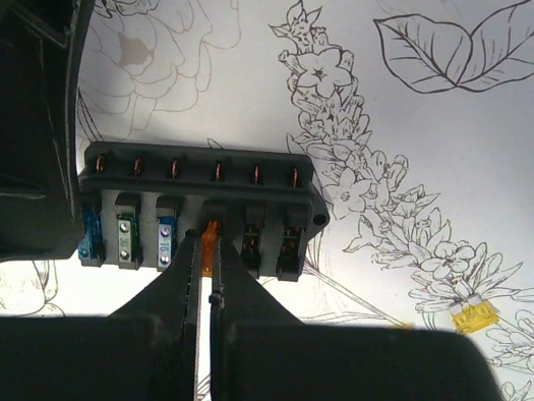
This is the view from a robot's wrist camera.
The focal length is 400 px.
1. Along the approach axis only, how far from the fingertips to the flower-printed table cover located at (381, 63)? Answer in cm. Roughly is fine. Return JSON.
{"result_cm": 5}
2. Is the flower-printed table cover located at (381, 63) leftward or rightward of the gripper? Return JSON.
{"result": "right"}
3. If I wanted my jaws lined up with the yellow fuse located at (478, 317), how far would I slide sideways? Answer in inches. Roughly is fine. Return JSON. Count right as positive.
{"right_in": 5}
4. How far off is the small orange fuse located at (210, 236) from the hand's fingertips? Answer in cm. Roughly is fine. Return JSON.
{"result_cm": 1}
